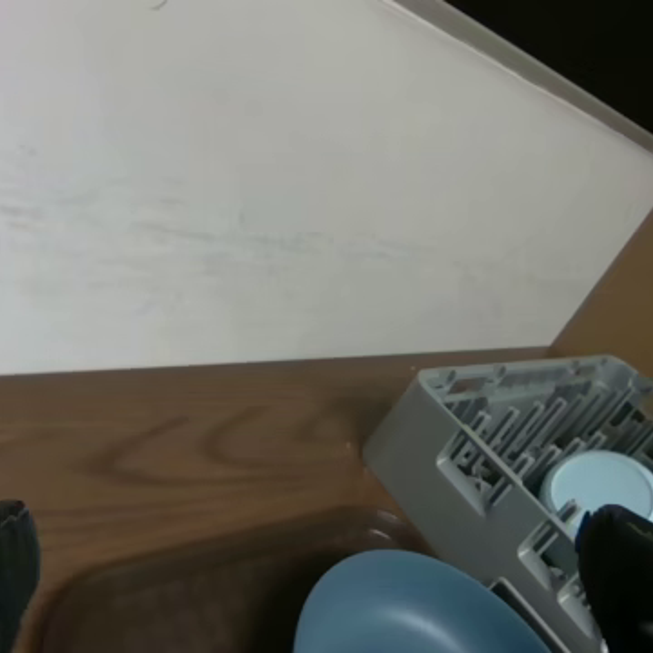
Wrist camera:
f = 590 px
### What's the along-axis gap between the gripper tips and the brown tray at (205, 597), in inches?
about 7.6 inches

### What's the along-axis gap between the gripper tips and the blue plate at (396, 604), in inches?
about 8.3 inches

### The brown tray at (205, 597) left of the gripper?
yes

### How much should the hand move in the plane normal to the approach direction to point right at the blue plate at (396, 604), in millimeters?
60 millimeters right; 281 millimeters down

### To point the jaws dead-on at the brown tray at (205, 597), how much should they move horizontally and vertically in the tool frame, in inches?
2.6 inches left; 9.9 inches down

